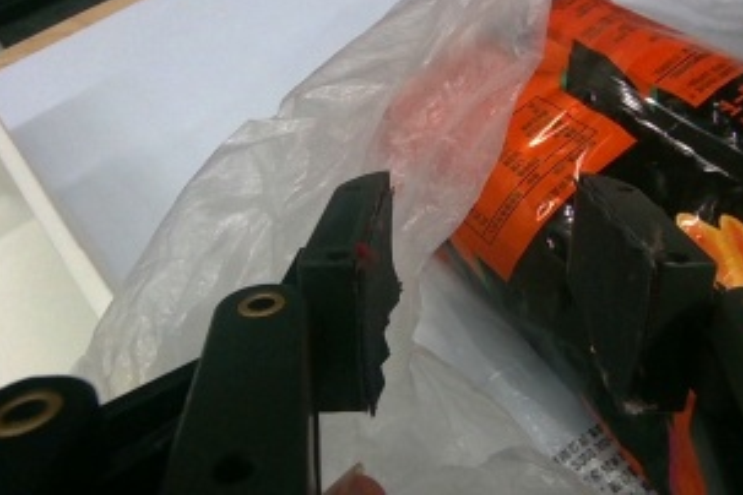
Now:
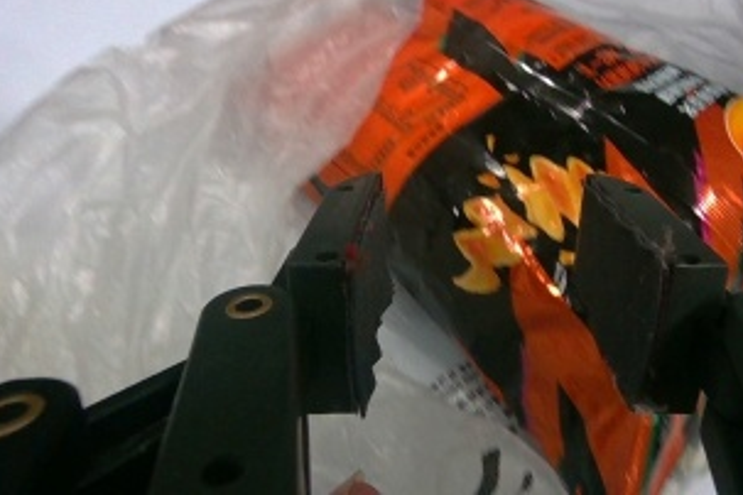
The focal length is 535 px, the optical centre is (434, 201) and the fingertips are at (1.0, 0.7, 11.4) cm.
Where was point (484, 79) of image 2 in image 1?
[613, 120]
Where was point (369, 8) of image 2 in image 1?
[486, 47]
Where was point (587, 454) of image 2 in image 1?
out of view
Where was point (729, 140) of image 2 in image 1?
out of view
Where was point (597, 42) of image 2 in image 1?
[738, 73]
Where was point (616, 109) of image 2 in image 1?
out of view
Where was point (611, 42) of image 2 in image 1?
out of view
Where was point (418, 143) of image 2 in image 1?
[546, 195]
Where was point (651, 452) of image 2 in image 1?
out of view
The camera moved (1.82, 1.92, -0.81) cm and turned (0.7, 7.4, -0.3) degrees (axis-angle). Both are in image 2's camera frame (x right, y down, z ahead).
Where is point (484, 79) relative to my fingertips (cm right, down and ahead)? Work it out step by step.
Match in image 1: (613, 120)
Lens distortion: small
With the camera's turn undone = (613, 120) rotated by (-0.7, -7.4, 0.3) degrees = (539, 130)
Shift in x = 539 - 484 = 55 px
Pixels from centre = 539 - 434 = 105 px
Depth = (focal length * move right - pixels from centre * move ahead) / shift = (535 * 1.82 - 105 * (-0.81)) / 55 = (973.7 - (-85.05)) / 55 = 1058.75 / 55 = 19.2 cm
Right of the camera = (x - centre x) * depth / focal length = (484 - 434) * 19.2 / 535 = 1.8 cm
Down from the camera = (y - centre y) * depth / focal length = (79 - 201) * 19.2 / 535 = -4.4 cm
From the fingertips = (right, down, depth) - fingertips = (1.8, -4.4, 19.2) - (1.0, 0.7, 11.4) = (0.8, -5.1, 7.8) cm
Would the fingertips close on that exact spot? no
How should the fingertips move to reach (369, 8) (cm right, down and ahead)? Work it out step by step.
Match in image 1: (486, 47)
Lens distortion: small
With the camera's turn undone = (486, 47) rotated by (-0.7, -7.4, 0.3) degrees = (417, 55)
Shift in x = 417 - 369 = 48 px
Pixels from centre = 417 - 434 = -17 px
Depth = (focal length * move right - pixels from centre * move ahead) / shift = (535 * 1.82 - (-17) * (-0.81)) / 48 = (973.7 - 13.77) / 48 = 959.93 / 48 = 20.0 cm
Right of the camera = (x - centre x) * depth / focal length = (369 - 434) * 20.0 / 535 = -2.4 cm
Down from the camera = (y - centre y) * depth / focal length = (8 - 201) * 20.0 / 535 = -7.2 cm
From the fingertips = (right, down, depth) - fingertips = (-2.4, -7.2, 20.0) - (1.0, 0.7, 11.4) = (-3.4, -7.9, 8.6) cm
Would the fingertips close on that exact spot? no
